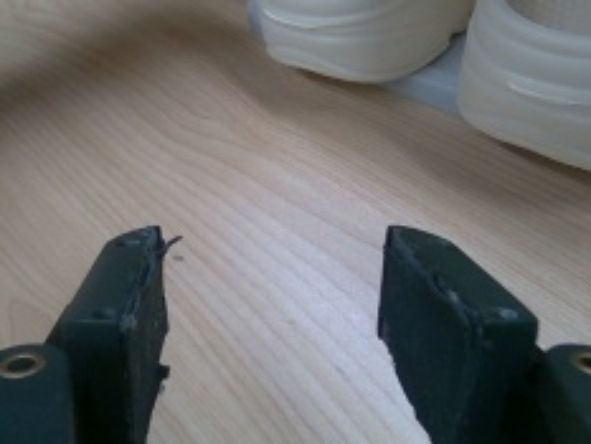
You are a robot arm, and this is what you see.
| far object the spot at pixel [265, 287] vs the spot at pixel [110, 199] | The spot at pixel [110, 199]. |
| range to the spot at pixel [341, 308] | 20.5 centimeters. |
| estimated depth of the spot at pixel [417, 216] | 22.2 centimeters. |
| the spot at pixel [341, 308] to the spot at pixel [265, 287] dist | 3.1 centimeters. |
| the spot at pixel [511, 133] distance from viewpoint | 19.5 centimeters. |
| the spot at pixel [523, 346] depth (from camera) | 7.4 centimeters. |
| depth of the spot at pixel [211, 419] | 19.0 centimeters. |
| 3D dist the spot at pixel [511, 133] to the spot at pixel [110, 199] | 17.6 centimeters. |
